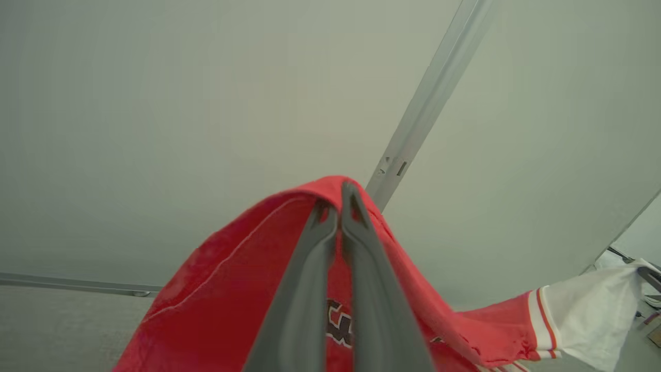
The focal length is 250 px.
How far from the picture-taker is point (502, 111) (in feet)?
1.719

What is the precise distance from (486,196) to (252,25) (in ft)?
2.129

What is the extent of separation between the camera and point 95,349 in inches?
7.50

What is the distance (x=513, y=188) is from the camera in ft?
2.128

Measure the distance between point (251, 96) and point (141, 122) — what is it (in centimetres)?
17.3

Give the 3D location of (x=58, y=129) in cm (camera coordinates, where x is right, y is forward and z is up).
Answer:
(-40.5, 35.4, 7.1)

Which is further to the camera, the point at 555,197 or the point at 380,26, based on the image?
the point at 555,197

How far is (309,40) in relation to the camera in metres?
0.382

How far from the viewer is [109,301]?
0.759ft

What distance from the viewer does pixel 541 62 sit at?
1.583 feet

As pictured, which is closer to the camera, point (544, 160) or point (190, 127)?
point (190, 127)

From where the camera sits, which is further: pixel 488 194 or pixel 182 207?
pixel 488 194

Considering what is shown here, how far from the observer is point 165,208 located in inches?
17.98

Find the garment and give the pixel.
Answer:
(217,310)

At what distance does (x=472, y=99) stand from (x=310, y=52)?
33.4cm

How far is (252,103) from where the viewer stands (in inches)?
16.11

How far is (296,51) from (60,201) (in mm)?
468

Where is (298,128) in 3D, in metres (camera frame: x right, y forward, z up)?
(-0.056, 0.449, 0.087)
